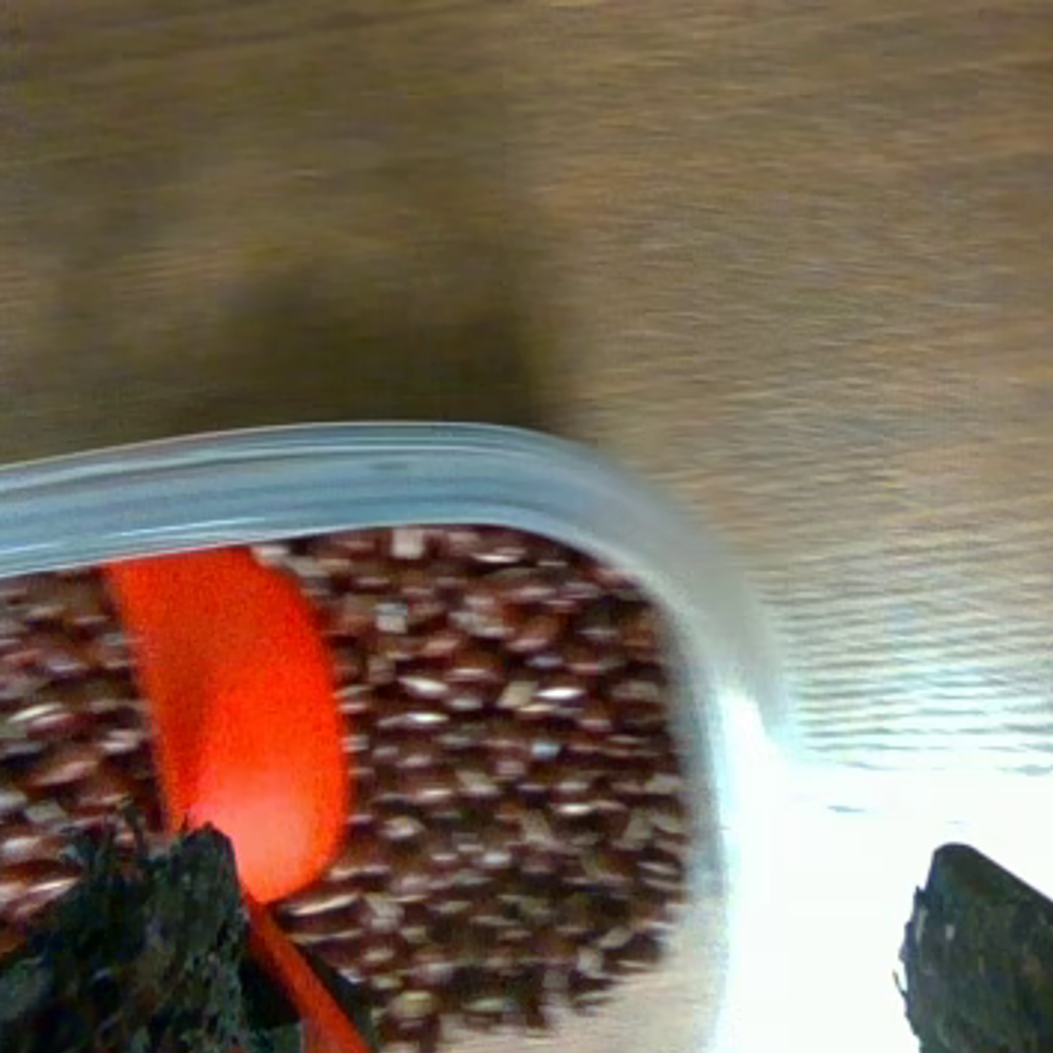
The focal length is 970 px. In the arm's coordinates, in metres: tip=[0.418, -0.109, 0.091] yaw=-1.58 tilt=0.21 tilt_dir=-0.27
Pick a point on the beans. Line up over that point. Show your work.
Beans: at (510, 777)
Where the gripper would land: (569, 667)
Gap right in the picture ≈ -0.009 m
Gap up in the picture ≈ -0.019 m
Picture right, in the arm's axes = (cos(yaw), sin(yaw)) = (cos(-1.58), sin(-1.58)) = (-0.009, -1.000)
Picture up, in the arm's axes = (-sin(yaw), cos(yaw)) = (1.000, -0.009)
Move = gap right · picture right + gap up · picture up = -0.009 · (-0.009, -1.000) + (-0.019) · (1.000, -0.009) = (-0.019, 0.009) m
Goal = tip + move = (0.418, -0.109) + (-0.019, 0.009) = (0.399, -0.100) m
Distance to move = √((-0.019)² + 0.009²) = 0.021 m
Lined up already (within 0.02 m)? 0.021 ≥ 0.02, so no
